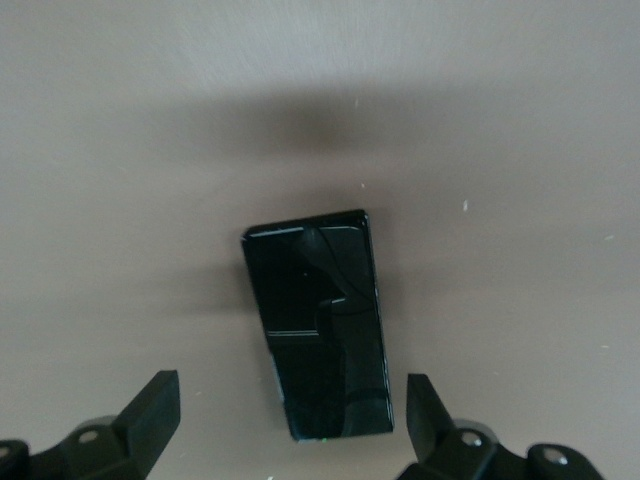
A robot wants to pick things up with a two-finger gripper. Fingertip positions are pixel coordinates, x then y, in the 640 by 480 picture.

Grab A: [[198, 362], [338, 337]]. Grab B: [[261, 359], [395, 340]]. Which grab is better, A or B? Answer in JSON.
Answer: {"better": "B", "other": "finger_hits_object"}

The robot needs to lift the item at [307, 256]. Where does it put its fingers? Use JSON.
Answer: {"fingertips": [[253, 346], [398, 325]]}

